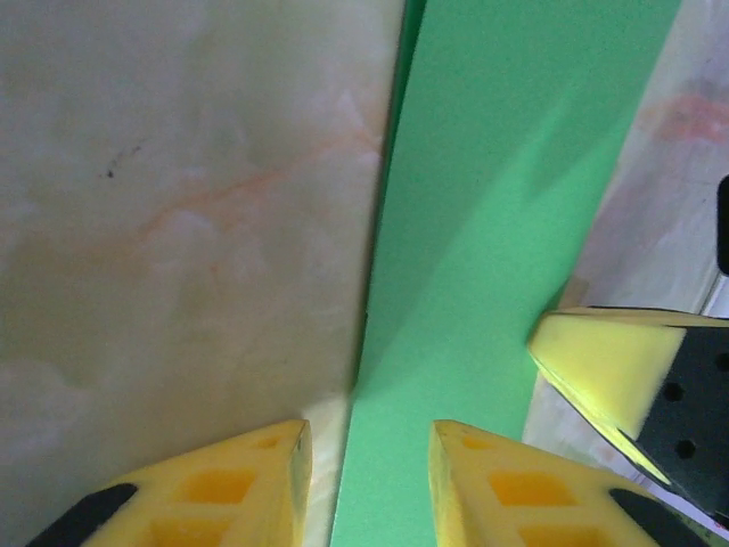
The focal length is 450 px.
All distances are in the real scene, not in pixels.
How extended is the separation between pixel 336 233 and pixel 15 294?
4.7 cm

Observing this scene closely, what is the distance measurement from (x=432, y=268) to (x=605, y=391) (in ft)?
0.25

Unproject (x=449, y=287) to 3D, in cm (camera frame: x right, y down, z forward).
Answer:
(2.1, 0.4, 11.2)

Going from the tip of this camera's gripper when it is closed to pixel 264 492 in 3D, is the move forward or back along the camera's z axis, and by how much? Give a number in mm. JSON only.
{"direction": "back", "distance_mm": 33}

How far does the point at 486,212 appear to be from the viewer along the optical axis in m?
0.11

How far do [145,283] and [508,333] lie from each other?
11.3cm

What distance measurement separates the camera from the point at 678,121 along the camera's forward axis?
0.19 m

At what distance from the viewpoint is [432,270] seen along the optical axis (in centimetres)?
10.5

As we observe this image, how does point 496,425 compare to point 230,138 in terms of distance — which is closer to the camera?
point 230,138

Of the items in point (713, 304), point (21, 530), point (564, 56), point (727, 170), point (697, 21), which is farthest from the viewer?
point (713, 304)

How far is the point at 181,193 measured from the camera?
61 mm

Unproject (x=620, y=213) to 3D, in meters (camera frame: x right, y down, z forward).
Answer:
(0.101, -0.024, 0.176)

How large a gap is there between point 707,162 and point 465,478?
25.9cm

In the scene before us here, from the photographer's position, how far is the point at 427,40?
80 mm

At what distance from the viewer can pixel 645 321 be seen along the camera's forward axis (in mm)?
141

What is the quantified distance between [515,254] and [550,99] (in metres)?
0.04

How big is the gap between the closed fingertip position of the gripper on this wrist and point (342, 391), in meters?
0.008

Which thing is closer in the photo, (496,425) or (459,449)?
(459,449)

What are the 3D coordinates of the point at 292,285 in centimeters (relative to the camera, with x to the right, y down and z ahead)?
(-1.3, 0.2, 7.9)

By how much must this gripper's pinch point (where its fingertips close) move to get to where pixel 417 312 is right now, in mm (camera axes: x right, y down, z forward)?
(11, -20, 11)

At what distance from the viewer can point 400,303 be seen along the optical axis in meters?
0.10

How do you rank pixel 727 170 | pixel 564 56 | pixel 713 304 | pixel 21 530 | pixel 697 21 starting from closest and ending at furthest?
pixel 21 530 → pixel 564 56 → pixel 697 21 → pixel 727 170 → pixel 713 304

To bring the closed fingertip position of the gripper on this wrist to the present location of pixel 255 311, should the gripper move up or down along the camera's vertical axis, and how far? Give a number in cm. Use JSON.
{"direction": "up", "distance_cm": 2.3}

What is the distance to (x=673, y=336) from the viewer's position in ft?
0.42

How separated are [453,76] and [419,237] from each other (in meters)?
0.03

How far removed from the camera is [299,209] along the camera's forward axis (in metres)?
0.07

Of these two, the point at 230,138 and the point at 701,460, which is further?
the point at 701,460
